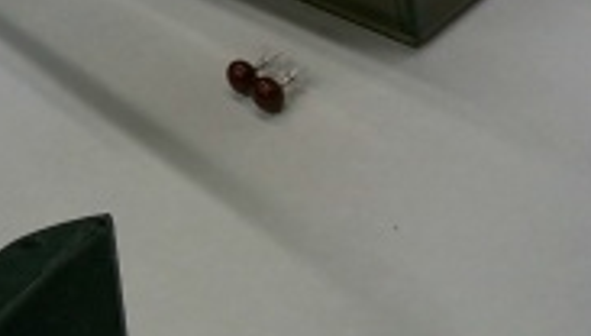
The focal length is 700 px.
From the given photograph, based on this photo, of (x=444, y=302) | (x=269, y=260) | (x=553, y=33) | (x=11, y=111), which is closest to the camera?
(x=444, y=302)

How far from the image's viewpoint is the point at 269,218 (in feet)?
0.632

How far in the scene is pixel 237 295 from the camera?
17.7cm

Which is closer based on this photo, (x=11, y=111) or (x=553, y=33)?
(x=553, y=33)

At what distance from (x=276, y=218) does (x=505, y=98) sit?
0.075 meters

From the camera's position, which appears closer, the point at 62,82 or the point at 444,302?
the point at 444,302

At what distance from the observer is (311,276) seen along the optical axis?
0.175 m

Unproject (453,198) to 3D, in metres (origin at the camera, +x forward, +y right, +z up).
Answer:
(0.179, 0.041, -0.008)

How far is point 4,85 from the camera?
277 millimetres

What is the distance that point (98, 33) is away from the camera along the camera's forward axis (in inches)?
11.28

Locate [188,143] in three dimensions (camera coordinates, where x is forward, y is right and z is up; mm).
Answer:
(224, -32, 7)

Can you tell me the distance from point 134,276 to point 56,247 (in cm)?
11.2

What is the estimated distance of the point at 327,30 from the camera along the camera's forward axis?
0.814 ft

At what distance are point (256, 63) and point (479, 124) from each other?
83 millimetres

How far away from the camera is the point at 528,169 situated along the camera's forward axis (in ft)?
0.588

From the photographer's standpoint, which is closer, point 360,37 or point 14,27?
point 360,37

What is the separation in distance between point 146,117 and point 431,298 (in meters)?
0.122

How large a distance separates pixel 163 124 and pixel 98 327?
0.502 feet

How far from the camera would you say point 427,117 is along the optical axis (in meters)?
0.204

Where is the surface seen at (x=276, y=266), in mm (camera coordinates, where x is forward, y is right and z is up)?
(180, -4, -25)

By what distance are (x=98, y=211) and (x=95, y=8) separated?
12.2cm

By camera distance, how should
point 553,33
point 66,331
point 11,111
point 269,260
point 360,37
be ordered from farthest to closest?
point 11,111 > point 360,37 > point 553,33 > point 269,260 > point 66,331

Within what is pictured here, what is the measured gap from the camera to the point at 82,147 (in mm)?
238
